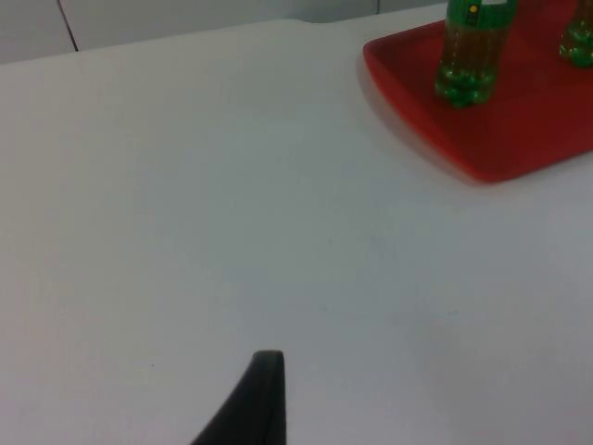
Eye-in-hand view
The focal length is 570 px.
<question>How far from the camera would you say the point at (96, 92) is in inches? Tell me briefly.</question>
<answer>Close to 25.8 in.</answer>
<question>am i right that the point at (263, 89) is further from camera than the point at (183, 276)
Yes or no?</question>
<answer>Yes.</answer>
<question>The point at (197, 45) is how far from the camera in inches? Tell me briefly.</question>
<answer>The depth is 28.1 in.</answer>
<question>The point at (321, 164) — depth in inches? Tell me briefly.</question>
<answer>The depth is 22.4 in.</answer>
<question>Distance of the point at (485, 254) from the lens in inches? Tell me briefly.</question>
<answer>19.3 in.</answer>
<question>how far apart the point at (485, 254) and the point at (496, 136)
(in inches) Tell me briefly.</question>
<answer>My estimate is 6.1 in.</answer>
